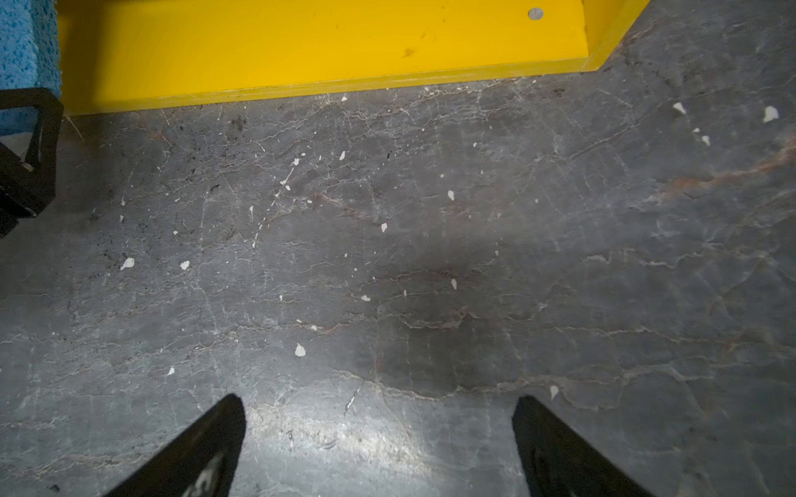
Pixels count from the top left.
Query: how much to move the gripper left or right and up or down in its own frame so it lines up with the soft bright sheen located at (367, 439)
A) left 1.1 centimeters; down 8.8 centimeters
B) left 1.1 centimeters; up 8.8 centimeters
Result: A
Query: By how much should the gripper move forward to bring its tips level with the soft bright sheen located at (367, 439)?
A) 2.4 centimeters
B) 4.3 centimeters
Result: B
